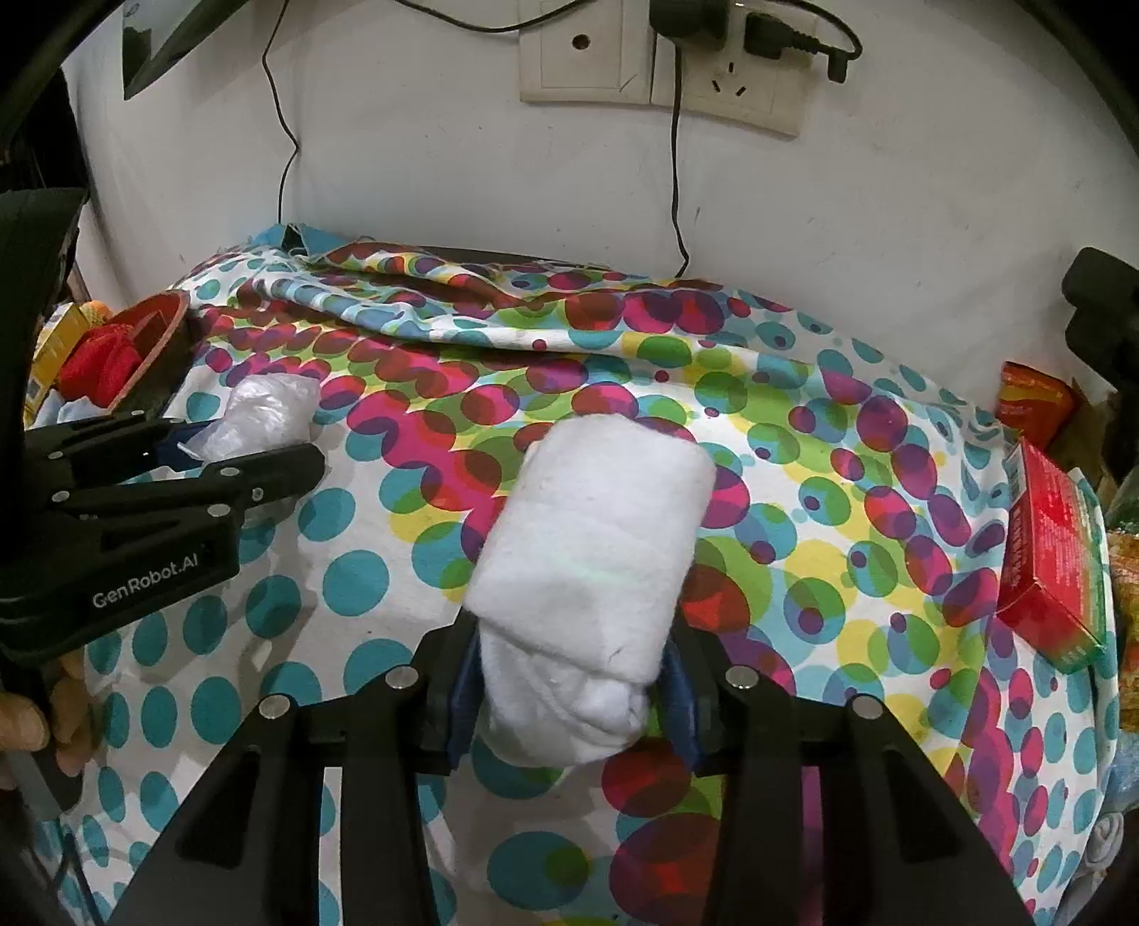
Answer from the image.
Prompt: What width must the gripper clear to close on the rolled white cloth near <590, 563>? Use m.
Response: Around 0.04 metres, I'd say.

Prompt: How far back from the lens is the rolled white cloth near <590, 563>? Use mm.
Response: Somewhere near 83 millimetres.

